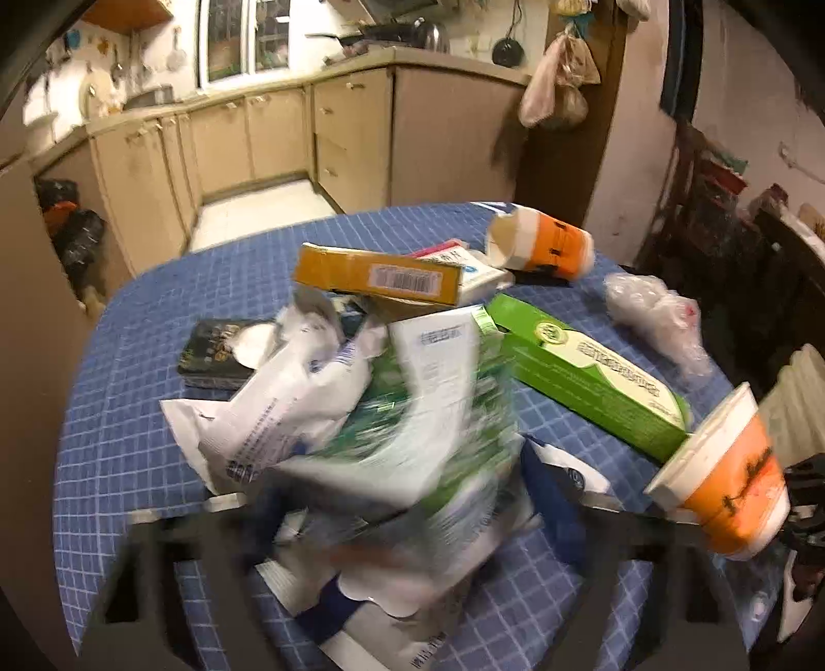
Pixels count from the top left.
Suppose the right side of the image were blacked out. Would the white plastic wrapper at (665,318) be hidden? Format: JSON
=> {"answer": "yes"}
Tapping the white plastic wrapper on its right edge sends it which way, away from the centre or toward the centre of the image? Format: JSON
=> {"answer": "toward the centre"}
